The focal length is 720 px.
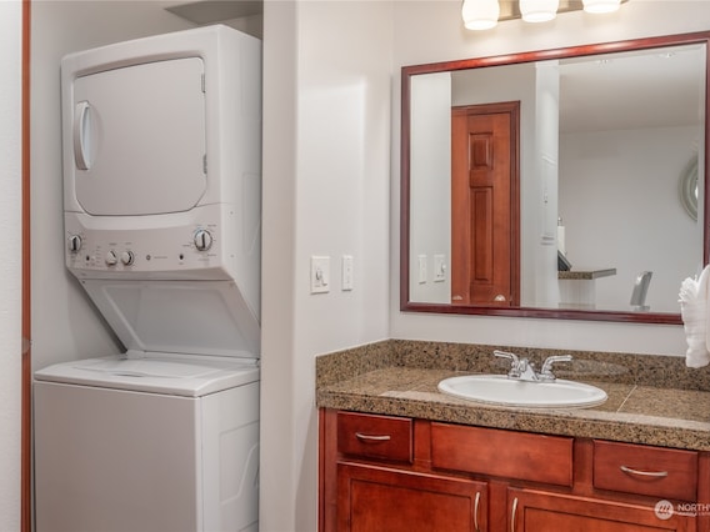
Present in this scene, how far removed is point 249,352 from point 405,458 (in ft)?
2.06

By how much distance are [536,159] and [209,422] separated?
139cm

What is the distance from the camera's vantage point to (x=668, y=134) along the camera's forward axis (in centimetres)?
228

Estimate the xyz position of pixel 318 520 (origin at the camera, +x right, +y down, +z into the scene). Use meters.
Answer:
(-0.11, 0.79, 2.22)

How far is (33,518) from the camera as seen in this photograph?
234 cm

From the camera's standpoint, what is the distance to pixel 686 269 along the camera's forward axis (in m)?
2.25

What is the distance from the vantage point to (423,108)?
268cm

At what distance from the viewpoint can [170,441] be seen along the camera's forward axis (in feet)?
6.72

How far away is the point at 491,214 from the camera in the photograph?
256 cm

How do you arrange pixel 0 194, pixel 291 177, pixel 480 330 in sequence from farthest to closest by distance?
pixel 480 330
pixel 291 177
pixel 0 194

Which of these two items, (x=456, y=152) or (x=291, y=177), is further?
(x=456, y=152)

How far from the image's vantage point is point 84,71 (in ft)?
7.74

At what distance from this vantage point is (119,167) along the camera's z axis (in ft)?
7.58

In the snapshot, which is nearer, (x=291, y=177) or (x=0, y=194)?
(x=0, y=194)

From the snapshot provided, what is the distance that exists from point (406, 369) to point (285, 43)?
48.7 inches

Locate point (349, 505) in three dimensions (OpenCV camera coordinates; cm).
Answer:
(-2, 73, 218)

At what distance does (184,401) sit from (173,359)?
48 centimetres

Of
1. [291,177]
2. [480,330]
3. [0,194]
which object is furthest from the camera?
[480,330]

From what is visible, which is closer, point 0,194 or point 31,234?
point 0,194

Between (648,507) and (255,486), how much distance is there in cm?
115

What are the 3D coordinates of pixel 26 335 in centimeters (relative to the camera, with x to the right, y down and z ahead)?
(-106, 22, 230)

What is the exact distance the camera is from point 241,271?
86.2 inches

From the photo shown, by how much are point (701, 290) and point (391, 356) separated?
1.16 m
